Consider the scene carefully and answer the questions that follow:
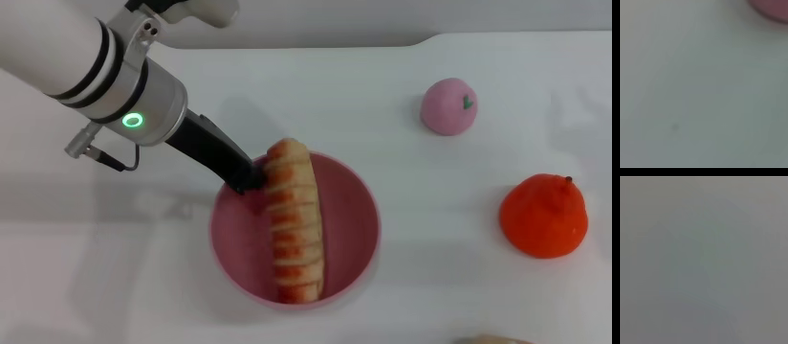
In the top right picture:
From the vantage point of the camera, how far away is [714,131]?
1.051ft

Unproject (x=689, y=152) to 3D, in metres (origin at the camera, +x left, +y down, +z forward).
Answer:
(0.009, 0.040, 0.311)

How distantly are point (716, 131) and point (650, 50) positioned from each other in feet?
0.242

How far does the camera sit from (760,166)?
1.013 feet

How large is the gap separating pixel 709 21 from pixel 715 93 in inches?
2.38

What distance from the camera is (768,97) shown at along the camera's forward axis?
0.338m

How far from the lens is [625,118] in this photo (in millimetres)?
321

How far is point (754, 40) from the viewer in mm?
364

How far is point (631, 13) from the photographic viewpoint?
1.210 ft

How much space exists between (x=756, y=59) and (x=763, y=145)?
6.5 cm

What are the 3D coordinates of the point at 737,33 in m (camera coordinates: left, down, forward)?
(-0.023, -0.034, 0.366)

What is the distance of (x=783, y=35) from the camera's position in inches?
14.51

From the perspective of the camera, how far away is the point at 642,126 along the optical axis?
1.045 feet

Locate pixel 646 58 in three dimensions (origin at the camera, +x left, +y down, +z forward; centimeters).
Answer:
(3.7, -1.7, 34.8)

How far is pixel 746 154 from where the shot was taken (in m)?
0.313

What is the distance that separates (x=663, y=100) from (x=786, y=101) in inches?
3.11
